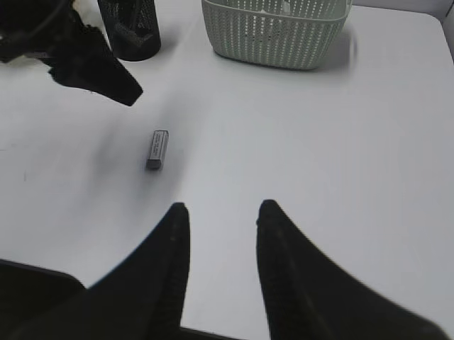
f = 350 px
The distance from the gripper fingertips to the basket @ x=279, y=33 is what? It measures 0.383 m.
